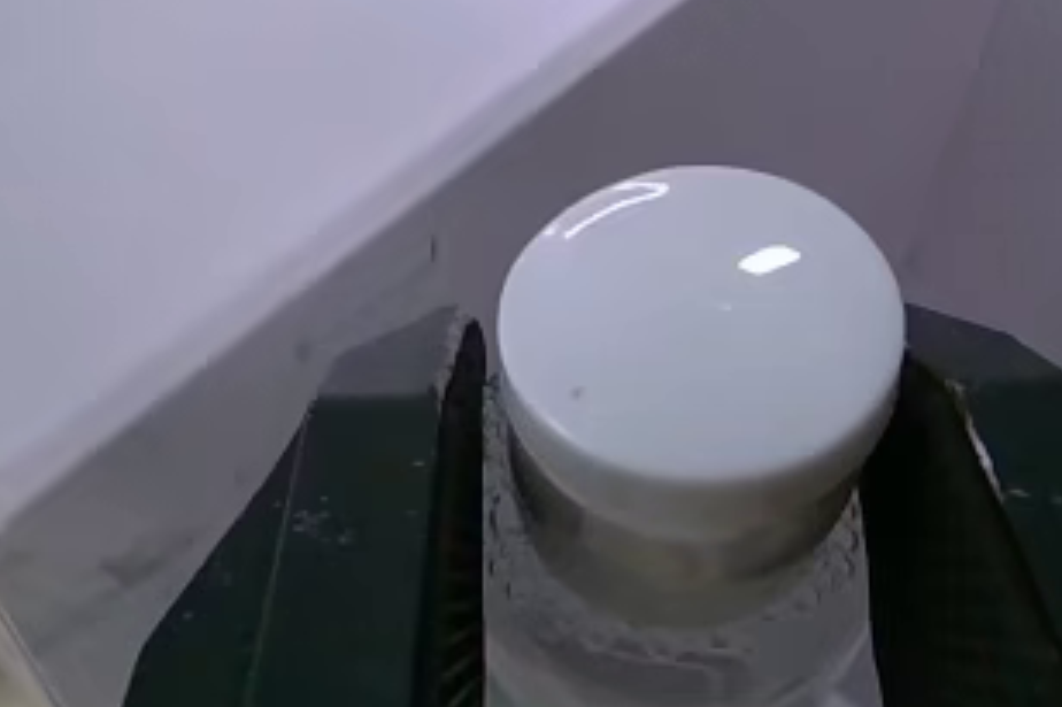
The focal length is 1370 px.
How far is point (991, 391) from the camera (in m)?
0.078
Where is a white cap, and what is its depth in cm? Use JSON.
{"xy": [701, 322], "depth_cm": 8.5}
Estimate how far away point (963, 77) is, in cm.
22.9
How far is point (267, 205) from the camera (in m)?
0.146
